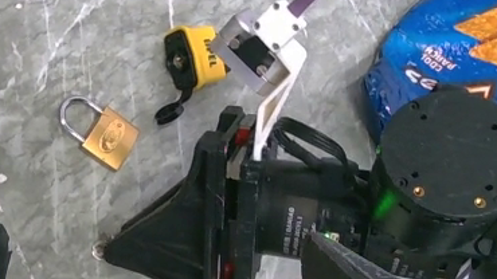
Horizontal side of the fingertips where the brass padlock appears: left
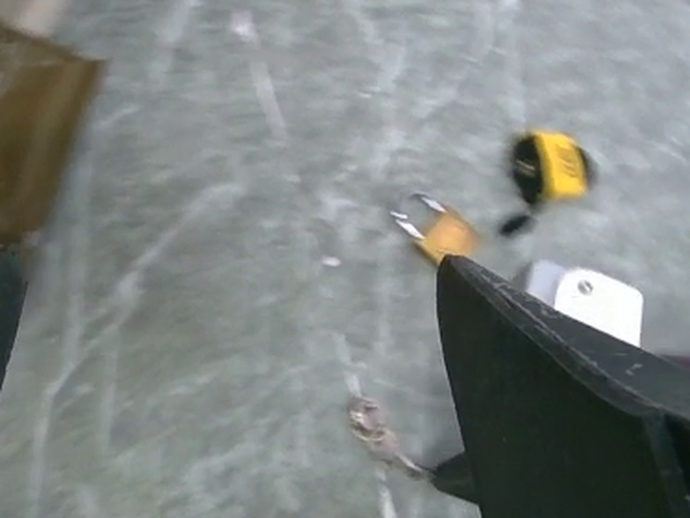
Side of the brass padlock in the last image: right.
